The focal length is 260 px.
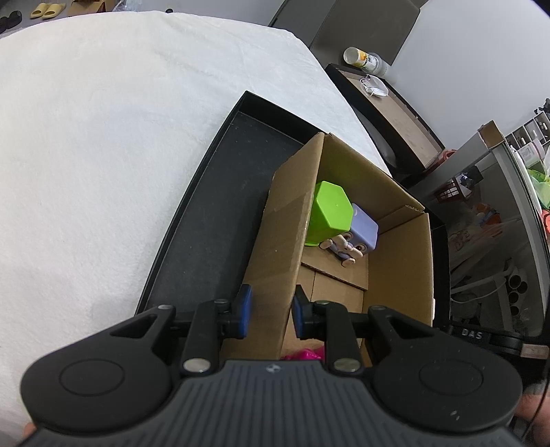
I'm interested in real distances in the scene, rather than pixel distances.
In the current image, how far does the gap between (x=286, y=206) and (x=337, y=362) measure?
0.421 feet

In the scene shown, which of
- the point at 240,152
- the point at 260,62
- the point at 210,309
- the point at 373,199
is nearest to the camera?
the point at 210,309

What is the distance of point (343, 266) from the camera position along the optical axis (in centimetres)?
26.6

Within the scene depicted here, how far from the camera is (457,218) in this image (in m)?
0.60

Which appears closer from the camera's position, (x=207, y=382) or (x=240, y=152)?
(x=207, y=382)

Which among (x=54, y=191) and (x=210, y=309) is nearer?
(x=210, y=309)

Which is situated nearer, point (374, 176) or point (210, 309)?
point (210, 309)

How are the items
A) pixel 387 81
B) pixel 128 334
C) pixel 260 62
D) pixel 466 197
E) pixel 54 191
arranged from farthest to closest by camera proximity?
pixel 387 81 → pixel 466 197 → pixel 260 62 → pixel 54 191 → pixel 128 334

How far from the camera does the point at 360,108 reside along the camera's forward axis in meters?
0.51

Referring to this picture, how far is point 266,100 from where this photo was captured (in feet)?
0.93

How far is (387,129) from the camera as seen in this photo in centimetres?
48.7

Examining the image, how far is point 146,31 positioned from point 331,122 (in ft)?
1.19

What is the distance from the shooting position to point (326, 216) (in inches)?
8.24

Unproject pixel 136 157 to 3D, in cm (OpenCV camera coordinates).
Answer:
(-13.2, -7.0, 21.7)

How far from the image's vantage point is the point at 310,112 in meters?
0.38

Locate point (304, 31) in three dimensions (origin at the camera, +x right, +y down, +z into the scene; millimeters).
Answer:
(104, -662, 660)

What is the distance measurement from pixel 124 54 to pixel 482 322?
1.17m

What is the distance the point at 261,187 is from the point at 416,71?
862 millimetres

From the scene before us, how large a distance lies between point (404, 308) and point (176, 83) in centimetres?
36.9

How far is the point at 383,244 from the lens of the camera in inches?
10.97

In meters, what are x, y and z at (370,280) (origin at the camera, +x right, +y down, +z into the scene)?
(0.111, 0.057, 0.274)

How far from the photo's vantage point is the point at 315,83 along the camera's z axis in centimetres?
43.2

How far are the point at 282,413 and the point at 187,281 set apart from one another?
0.17 metres
